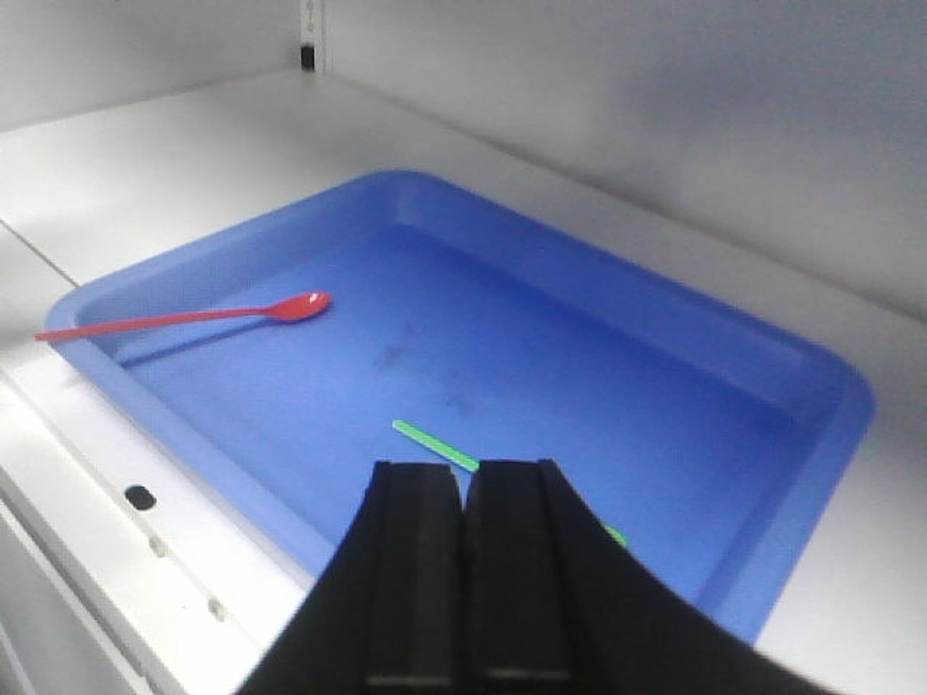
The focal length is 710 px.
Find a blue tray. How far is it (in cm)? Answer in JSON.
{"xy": [703, 427], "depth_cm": 35.0}
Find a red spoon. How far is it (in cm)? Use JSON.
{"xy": [307, 304], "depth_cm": 39.0}
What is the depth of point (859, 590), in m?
0.287
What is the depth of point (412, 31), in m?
0.637
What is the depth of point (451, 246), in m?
0.467
